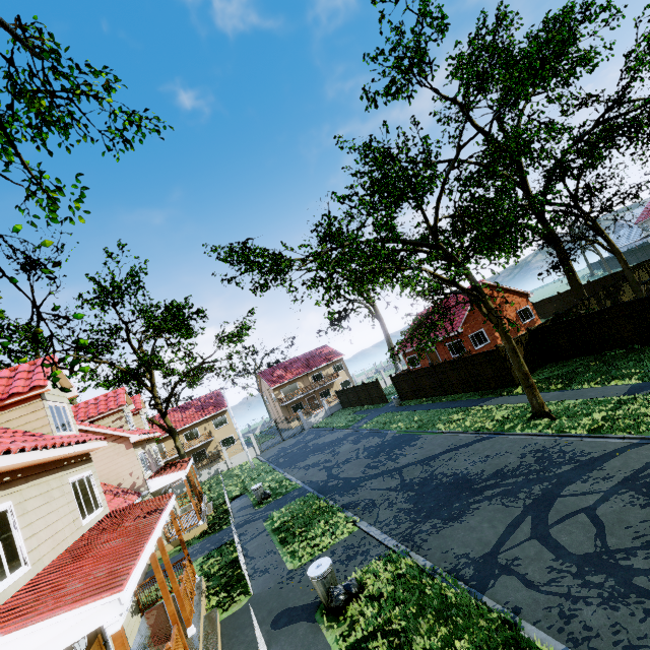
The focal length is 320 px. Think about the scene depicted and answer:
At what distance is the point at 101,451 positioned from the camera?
17609mm

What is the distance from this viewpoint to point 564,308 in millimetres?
36750

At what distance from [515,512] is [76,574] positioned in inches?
394

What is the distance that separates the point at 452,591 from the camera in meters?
7.08

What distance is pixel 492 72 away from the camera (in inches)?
485

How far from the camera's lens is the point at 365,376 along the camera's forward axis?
7638 cm

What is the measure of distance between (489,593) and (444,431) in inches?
431

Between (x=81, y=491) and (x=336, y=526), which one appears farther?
(x=336, y=526)

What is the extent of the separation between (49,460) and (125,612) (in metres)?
5.39

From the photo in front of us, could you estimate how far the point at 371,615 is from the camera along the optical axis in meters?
7.05

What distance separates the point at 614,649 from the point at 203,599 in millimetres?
10802

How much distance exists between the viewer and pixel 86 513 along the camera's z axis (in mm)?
9812

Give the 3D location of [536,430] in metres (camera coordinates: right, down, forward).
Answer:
(8.15, 4.05, 12.51)

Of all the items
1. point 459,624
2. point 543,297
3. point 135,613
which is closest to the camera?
point 459,624

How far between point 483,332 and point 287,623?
27.5m

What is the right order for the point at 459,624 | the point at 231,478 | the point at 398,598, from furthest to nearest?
the point at 231,478 > the point at 398,598 > the point at 459,624

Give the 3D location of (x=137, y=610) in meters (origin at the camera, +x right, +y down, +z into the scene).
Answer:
(-6.12, 9.33, 10.61)

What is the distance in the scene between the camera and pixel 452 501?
34.3 feet

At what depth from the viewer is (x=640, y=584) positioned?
5496mm

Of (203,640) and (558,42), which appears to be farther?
(558,42)

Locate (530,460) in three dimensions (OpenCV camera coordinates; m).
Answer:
(6.80, 4.48, 10.74)

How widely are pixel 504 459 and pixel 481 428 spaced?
371 centimetres

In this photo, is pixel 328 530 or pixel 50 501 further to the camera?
pixel 328 530
